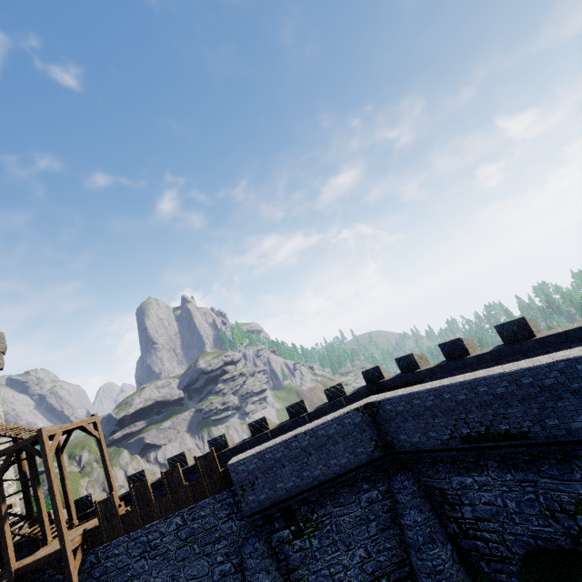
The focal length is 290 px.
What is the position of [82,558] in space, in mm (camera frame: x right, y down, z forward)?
(-11172, 14337, 15578)

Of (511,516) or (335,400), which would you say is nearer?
(511,516)

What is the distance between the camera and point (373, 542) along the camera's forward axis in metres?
14.5

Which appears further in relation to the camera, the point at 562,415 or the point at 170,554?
the point at 170,554

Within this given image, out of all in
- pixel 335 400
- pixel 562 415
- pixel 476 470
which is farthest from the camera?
pixel 335 400

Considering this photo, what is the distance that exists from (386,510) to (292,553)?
17.3 feet

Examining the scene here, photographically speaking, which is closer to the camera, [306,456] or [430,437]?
[430,437]

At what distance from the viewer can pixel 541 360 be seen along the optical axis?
33.7ft

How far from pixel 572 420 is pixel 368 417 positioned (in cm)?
804

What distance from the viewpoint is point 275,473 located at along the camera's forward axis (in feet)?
49.7

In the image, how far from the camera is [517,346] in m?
13.7

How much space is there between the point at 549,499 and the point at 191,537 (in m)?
16.4

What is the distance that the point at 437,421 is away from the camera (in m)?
12.9

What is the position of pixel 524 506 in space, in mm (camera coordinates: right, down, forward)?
(9143, 8430, 11406)

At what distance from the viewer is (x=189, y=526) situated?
15.4 m

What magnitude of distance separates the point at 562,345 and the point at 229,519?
18.1 meters

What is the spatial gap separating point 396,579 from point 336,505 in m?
4.14

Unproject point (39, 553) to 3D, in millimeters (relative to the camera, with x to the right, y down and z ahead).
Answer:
(-13676, 14270, 15828)

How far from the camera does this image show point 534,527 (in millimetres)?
11273

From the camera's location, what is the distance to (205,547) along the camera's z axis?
15.2 metres

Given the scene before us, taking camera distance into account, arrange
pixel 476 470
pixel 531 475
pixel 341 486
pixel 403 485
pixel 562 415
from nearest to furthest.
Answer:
pixel 562 415 → pixel 531 475 → pixel 476 470 → pixel 403 485 → pixel 341 486

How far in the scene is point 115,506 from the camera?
52.1ft

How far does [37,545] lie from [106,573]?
681 cm
